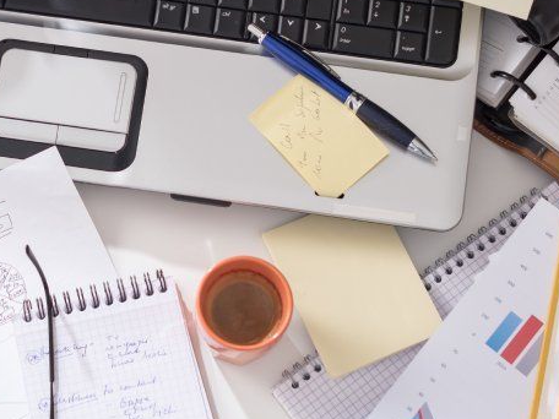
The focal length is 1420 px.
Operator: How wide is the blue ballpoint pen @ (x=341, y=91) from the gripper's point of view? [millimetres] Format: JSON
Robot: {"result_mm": 11}
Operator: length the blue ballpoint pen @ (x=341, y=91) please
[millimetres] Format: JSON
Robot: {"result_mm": 143}
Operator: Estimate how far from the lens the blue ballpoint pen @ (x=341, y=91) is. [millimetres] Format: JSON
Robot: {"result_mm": 872}
